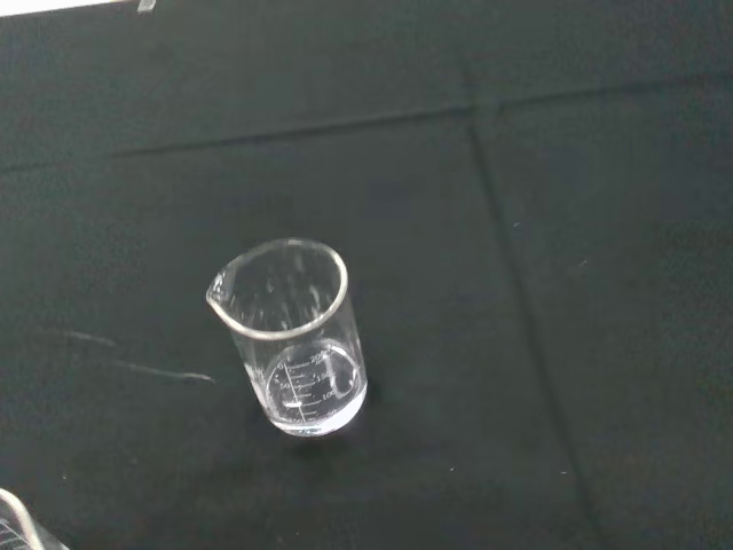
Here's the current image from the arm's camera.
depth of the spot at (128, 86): 716 mm.
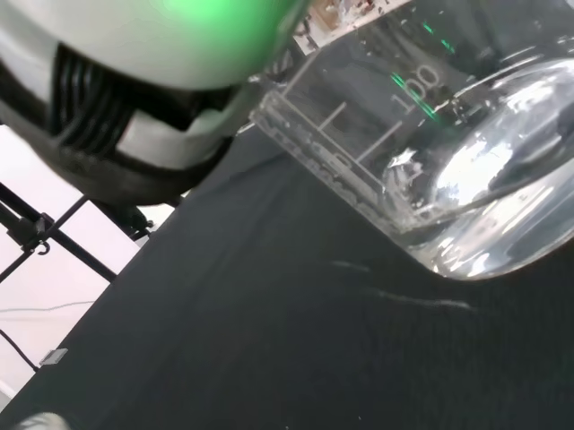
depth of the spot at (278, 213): 471 mm.
